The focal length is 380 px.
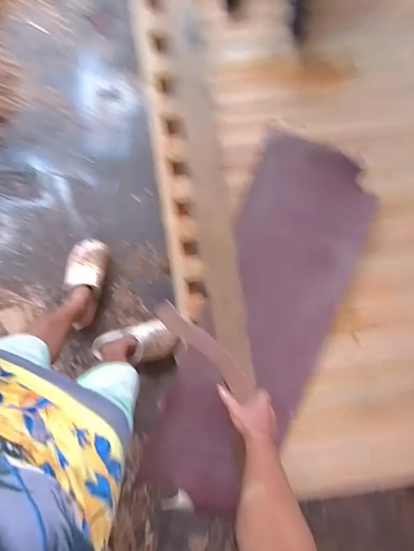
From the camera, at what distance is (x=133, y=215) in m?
1.387

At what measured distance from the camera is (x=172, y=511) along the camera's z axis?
4.844ft

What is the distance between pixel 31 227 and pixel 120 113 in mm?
521

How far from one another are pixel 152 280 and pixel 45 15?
3.198ft

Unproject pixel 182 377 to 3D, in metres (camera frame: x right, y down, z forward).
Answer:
(-0.058, 0.243, 0.911)

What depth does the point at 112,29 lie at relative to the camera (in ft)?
4.294

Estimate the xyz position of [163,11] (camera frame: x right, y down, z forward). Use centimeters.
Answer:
(-9.7, -58.7, 85.3)

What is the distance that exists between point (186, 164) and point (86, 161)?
0.640m

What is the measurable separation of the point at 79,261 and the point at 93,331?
272 millimetres

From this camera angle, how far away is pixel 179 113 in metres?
0.862

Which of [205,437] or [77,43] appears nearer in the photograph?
[205,437]

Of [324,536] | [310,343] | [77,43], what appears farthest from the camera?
[324,536]

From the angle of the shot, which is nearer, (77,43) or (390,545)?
(77,43)

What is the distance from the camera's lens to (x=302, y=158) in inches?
31.55

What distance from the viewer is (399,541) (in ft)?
5.077

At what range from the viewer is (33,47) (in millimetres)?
1316

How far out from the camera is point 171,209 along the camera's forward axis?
2.981 ft

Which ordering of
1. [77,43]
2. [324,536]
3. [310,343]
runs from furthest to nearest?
[324,536] > [77,43] > [310,343]

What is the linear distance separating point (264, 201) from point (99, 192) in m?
0.743

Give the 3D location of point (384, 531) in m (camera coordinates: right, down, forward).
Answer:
(0.714, 1.030, 1.544)

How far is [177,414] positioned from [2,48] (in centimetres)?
132.4

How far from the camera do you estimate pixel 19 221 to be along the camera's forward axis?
139.2 centimetres
